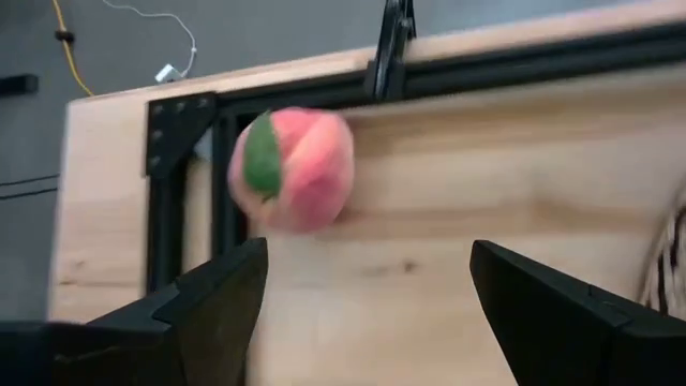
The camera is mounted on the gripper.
Taking depth into account, what's the distance between point 217,49 and the dark metal frame rail located at 515,65, in inches? Leave out the unit.
Answer:
51.4
Estimate how far from the lens point 217,49 is. Use inches. Leave out the unit.
Answer:
51.0
What's the spatial distance between point 436,192 and point 659,23, in inches? Leave out the unit.
Answer:
6.7
I'd like the distance from the camera to the dark metal frame rail located at 515,65. Use inches. Leave out the unit.
Answer:
8.9
